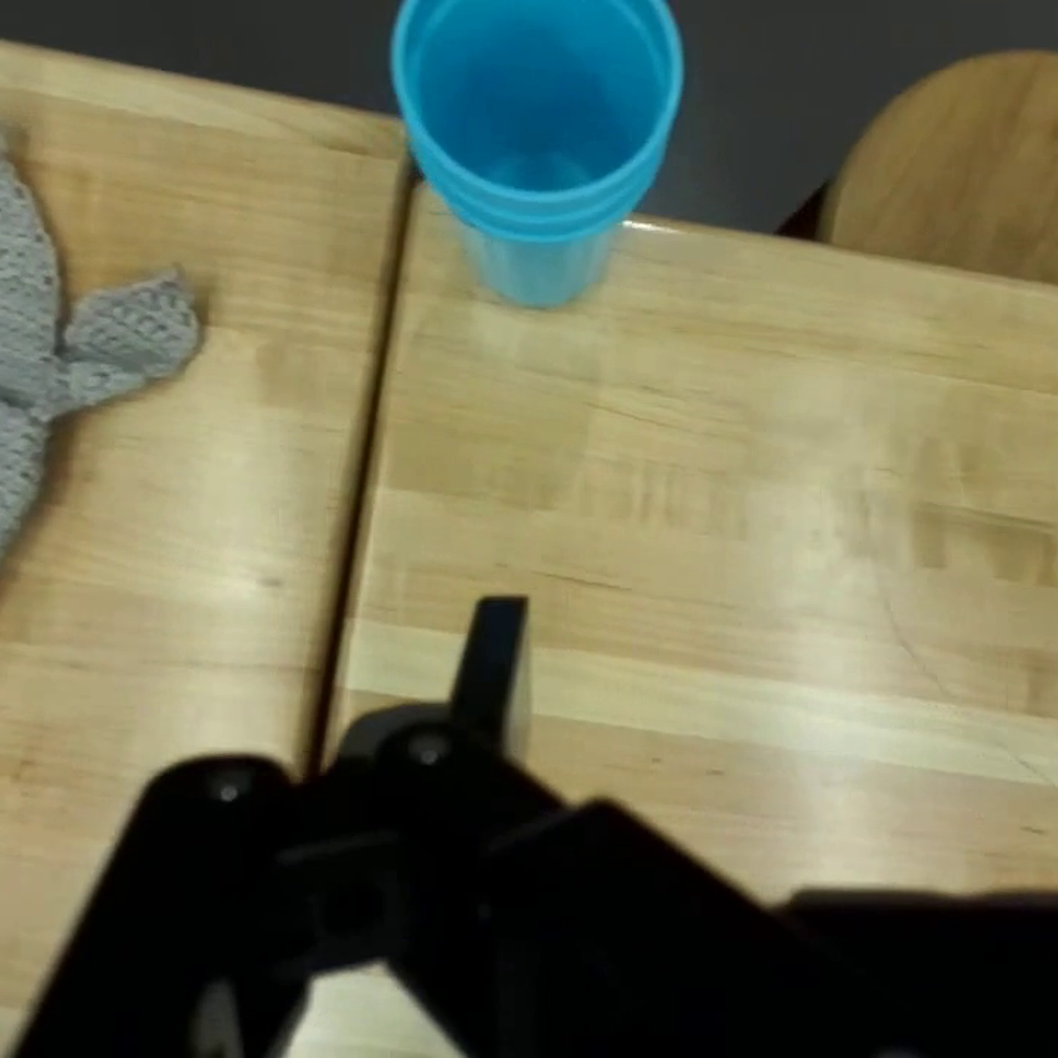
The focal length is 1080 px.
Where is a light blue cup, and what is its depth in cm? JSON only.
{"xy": [537, 78], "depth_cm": 35.1}
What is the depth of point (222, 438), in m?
0.41
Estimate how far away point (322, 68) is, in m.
1.47
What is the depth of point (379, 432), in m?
0.42
